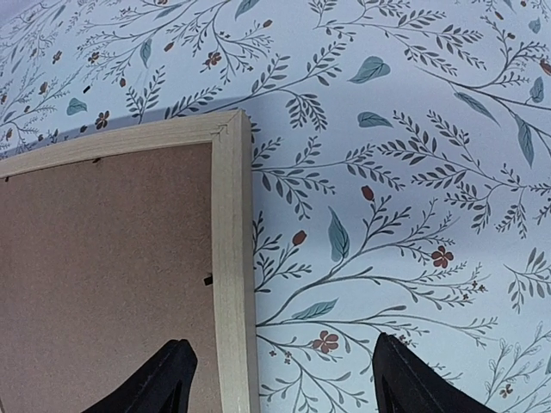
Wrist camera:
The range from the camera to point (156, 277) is 17 centimetres.
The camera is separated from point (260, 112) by 19 centimetres.
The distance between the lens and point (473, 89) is 17 centimetres.
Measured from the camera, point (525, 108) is 16 centimetres away.
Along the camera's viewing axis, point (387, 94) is 18 centimetres out.
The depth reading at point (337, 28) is 19 centimetres.
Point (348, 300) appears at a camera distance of 17 centimetres.
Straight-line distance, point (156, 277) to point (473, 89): 25 centimetres.
